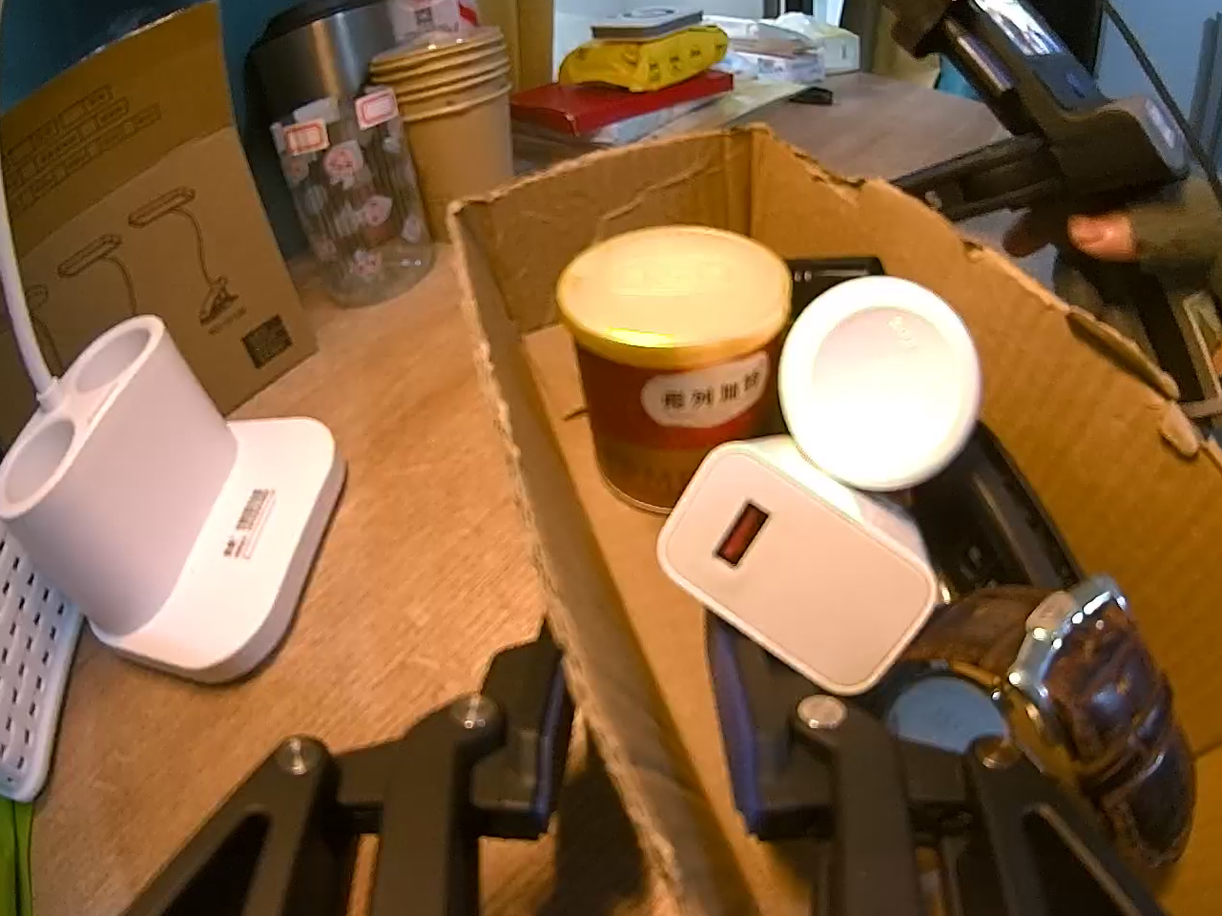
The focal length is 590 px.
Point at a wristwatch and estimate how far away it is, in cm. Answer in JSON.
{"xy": [1074, 681], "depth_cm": 5.6}
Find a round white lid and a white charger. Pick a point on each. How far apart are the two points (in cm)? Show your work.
Round white lid: at (879, 363), depth ≈ 9.4 cm
White charger: at (820, 570), depth ≈ 9.2 cm
Offset in the image plane ≈ 3.7 cm
Depth offset = 9.4 - 9.2 = 0.2 cm
Straight-line distance = sqrt(offset in the image plane^2 + depth offset^2) = sqrt(3.7^2 + 0.2^2) = 3.7 cm
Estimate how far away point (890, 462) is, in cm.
9.2
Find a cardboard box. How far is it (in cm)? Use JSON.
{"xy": [174, 177], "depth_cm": 15.4}
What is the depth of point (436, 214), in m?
0.294
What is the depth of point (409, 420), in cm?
20.7
